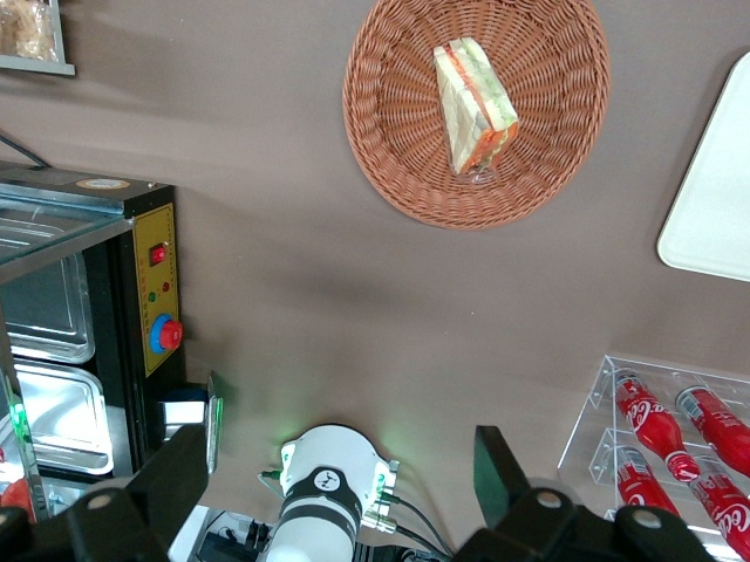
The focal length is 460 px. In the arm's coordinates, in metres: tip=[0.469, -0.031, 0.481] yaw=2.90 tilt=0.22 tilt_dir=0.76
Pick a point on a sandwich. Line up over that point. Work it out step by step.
Sandwich: at (481, 116)
Spot straight below the gripper: (407, 210)
Error right in the picture ≈ 0.075 m
Error up in the picture ≈ 0.109 m
Picture right, in the arm's axes = (cos(yaw), sin(yaw)) = (cos(2.90), sin(2.90)) = (-0.971, 0.239)
Picture up, in the arm's axes = (-sin(yaw), cos(yaw)) = (-0.239, -0.971)
Move = error right × picture right + error up × picture up = 0.075 × (-0.971, 0.239) + 0.109 × (-0.239, -0.971) = (-0.099, -0.088) m
Goal = tip + move = (0.469, -0.031) + (-0.099, -0.088) = (0.370, -0.119) m
Length of the move = √((-0.099)² + (-0.088)²) = 0.132 m
Lined up already (within 0.02 m)? 0.132 ≥ 0.02, so no
